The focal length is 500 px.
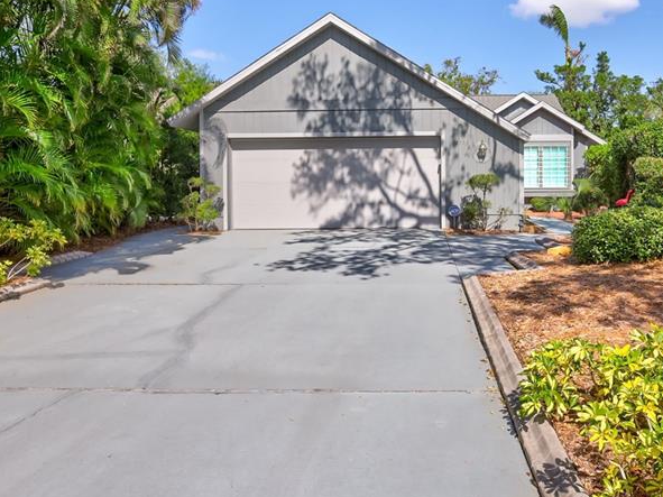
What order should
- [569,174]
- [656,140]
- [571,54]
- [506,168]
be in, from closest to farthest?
[656,140] → [506,168] → [569,174] → [571,54]

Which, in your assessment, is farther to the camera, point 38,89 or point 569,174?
point 569,174

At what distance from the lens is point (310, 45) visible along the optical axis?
12.2 metres

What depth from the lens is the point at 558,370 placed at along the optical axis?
124 inches

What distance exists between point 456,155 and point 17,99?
28.6 ft

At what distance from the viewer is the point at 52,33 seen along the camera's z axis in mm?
7296

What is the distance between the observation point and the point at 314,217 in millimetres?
12979

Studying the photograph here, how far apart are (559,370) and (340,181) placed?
997cm

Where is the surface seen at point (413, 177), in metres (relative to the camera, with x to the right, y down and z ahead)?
(2.13, -1.82, 12.41)

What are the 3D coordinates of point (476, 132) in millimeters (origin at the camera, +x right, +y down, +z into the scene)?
(3618, -2880, 11781)

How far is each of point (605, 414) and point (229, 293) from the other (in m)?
5.06

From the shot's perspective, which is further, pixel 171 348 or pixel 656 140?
pixel 656 140

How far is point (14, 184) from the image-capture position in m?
7.25

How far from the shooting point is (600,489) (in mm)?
2279

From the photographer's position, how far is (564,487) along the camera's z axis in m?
2.34

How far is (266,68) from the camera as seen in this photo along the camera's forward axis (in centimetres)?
1247

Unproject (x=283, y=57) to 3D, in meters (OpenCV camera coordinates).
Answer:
(-1.14, -4.77, 12.31)

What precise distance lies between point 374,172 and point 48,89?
23.8 feet

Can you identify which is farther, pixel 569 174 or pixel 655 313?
pixel 569 174

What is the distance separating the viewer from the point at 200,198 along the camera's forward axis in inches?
500

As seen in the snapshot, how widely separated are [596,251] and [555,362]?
14.1 ft

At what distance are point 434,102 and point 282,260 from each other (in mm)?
5955

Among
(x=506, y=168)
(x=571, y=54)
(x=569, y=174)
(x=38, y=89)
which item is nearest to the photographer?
(x=38, y=89)
